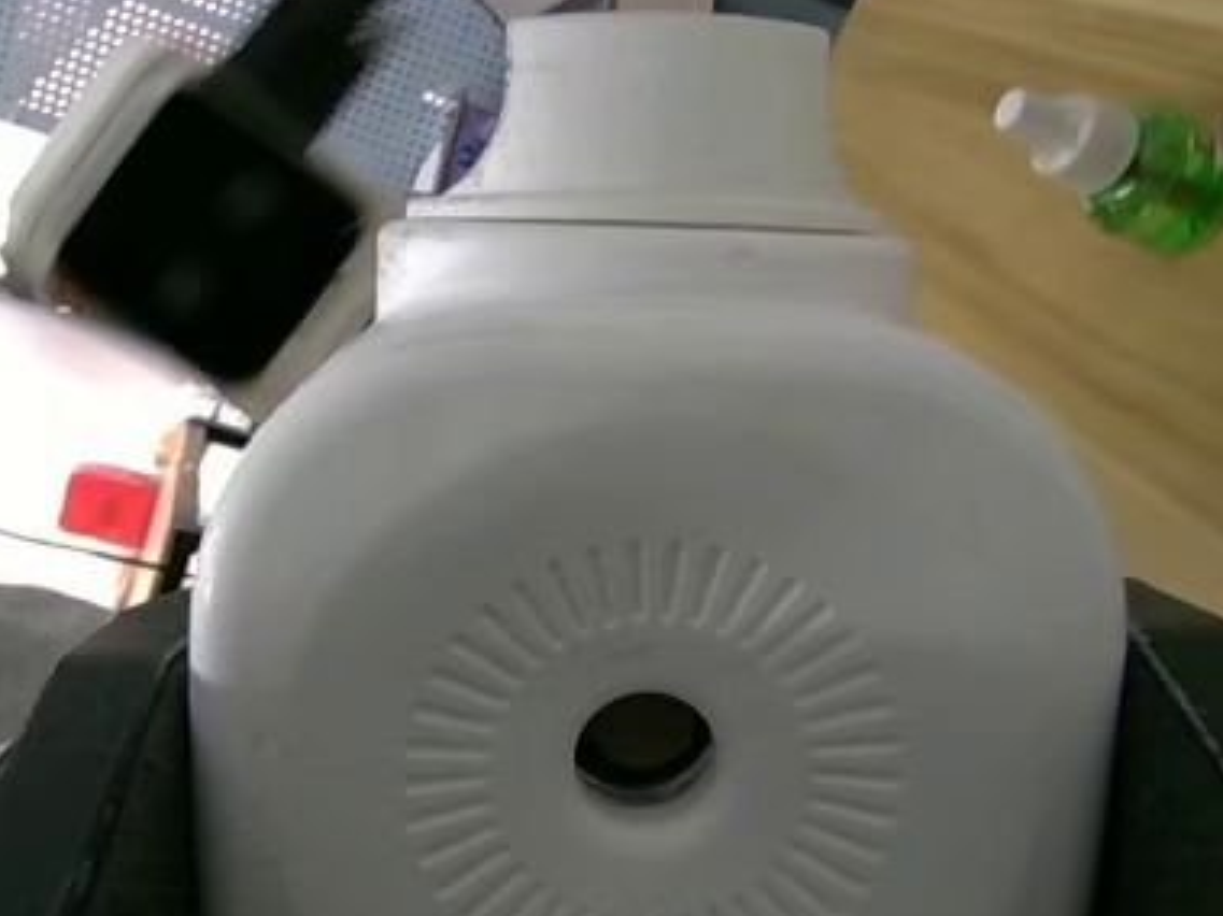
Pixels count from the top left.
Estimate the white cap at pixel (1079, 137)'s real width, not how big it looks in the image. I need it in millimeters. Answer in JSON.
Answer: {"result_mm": 25}
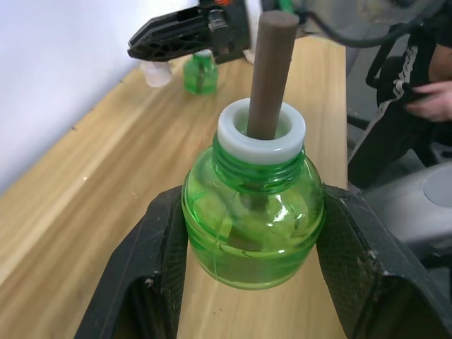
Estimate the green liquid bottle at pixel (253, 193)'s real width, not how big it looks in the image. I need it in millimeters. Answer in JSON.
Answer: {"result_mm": 39}
